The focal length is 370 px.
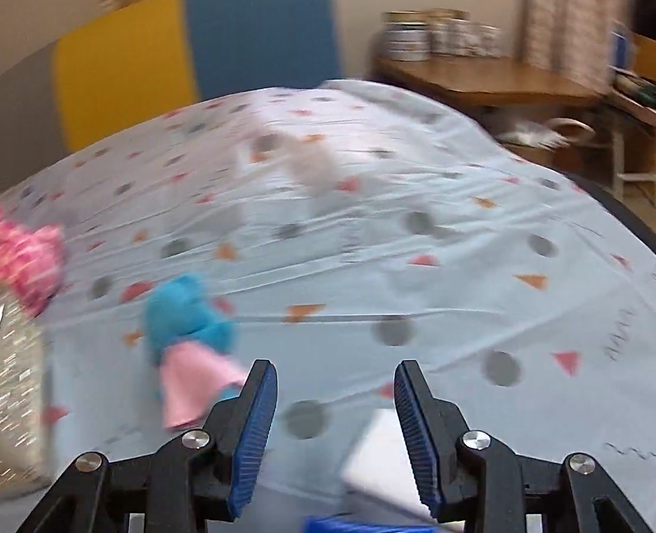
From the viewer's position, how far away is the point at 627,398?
0.200m

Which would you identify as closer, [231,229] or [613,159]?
[231,229]

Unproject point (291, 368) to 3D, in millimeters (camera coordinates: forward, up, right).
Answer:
(271, -78, -28)

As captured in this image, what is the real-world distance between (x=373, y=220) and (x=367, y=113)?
30.2 cm

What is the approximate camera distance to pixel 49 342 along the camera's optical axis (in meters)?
0.298

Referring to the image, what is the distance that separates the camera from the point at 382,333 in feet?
0.942

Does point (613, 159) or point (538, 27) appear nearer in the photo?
point (538, 27)

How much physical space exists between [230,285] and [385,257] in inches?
5.94

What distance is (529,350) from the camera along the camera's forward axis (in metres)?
0.255

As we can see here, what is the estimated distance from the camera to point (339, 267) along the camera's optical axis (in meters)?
0.348

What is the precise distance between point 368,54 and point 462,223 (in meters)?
0.980

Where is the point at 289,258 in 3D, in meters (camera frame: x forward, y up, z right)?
(0.363, 0.008, -0.038)

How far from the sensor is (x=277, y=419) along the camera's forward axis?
240mm

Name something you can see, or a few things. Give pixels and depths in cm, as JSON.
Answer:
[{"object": "desk", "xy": [463, 273], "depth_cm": 32.5}, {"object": "blue plush doll", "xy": [191, 342], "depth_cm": 24.4}]

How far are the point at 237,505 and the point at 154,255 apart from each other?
374 millimetres

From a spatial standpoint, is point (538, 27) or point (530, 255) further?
point (538, 27)

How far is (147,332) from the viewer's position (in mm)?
252

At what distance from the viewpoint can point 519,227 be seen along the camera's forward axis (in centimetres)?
36.5
